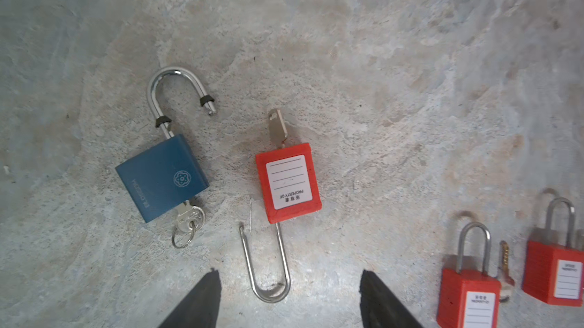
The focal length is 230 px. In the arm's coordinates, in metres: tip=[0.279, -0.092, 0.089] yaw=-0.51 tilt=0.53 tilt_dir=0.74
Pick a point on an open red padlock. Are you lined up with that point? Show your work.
Open red padlock: at (289, 182)
Going straight down, the gripper lands at: (266, 225)
Gap right in the image ~ 0.013 m
Gap up in the image ~ 0.032 m
Image right, in the arm's axes = (cos(yaw), sin(yaw)) = (cos(-0.51), sin(-0.51)) = (0.873, -0.488)
Image up, in the arm's axes = (-sin(yaw), cos(yaw)) = (0.488, 0.873)
Move = gap right * image right + gap up * image up = 0.013 * (0.873, -0.488) + 0.032 * (0.488, 0.873) = (0.027, 0.022) m
Target = tip + move = (0.279, -0.092) + (0.027, 0.022) = (0.306, -0.070) m
Length of the move = sqrt(0.027**2 + 0.022**2) = 0.035 m
Lined up (within 0.02 m)? 0.035 >= 0.02, so no
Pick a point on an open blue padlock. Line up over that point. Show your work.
Open blue padlock: at (163, 177)
Going straight down, the gripper lands at: (266, 225)
Gap right in the image ~ -0.067 m
Gap up in the image ~ 0.037 m
Image right, in the arm's axes = (cos(yaw), sin(yaw)) = (cos(-0.51), sin(-0.51)) = (0.873, -0.488)
Image up, in the arm's axes = (-sin(yaw), cos(yaw)) = (0.488, 0.873)
Move = gap right * image right + gap up * image up = -0.067 * (0.873, -0.488) + 0.037 * (0.488, 0.873) = (-0.040, 0.065) m
Target = tip + move = (0.279, -0.092) + (-0.040, 0.065) = (0.239, -0.027) m
Length of the move = sqrt((-0.040)**2 + 0.065**2) = 0.076 m
Lined up already (within 0.02 m)? 0.076 >= 0.02, so no
